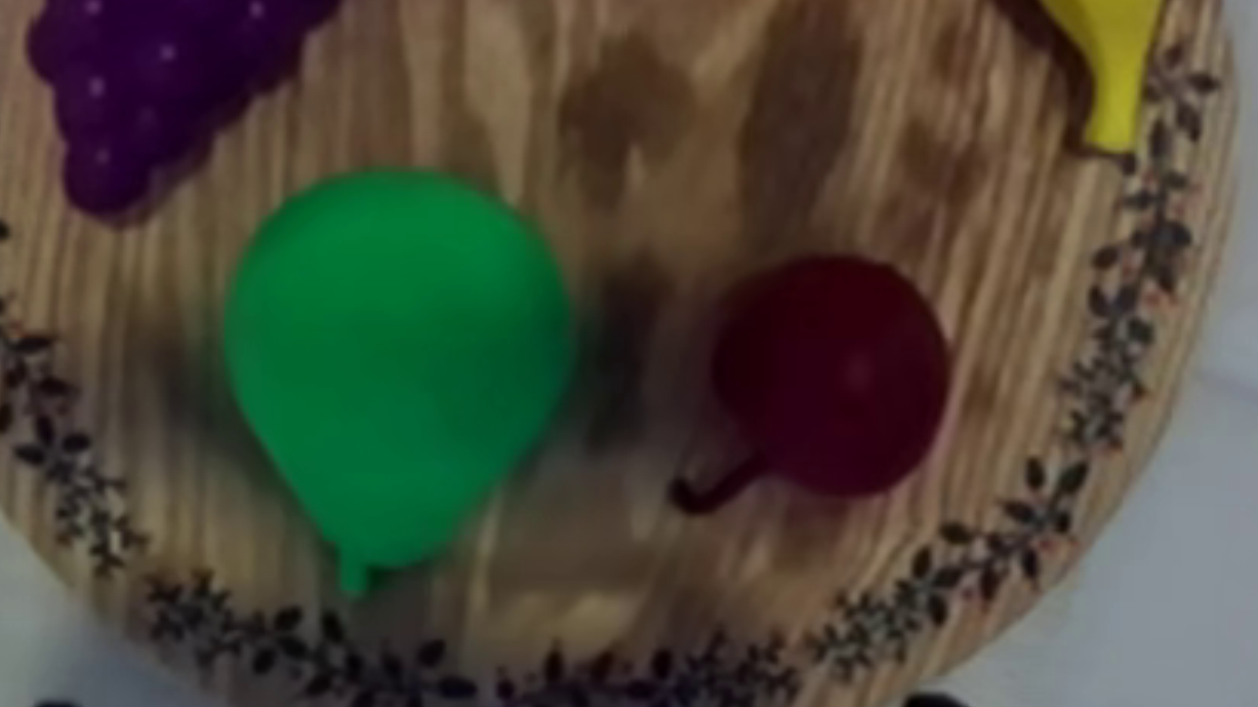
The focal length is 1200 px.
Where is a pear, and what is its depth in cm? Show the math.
Pixel: (401, 330)
Edge pixels: (314, 189), (490, 493)
Apparent size = √((490 − 314)² + (493 − 189)²) = 351 px
Physical size ≈ 6.8 cm
Distance from the camera = focal length × physical size / apparent size = 1200 × 6.8 / 351 = 23.2 cm
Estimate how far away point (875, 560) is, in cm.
27.6
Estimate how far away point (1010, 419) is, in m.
0.26
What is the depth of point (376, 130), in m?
0.26
